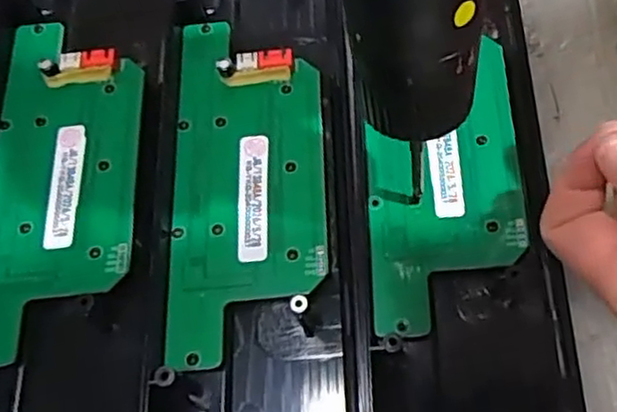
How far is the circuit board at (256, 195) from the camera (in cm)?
24.5
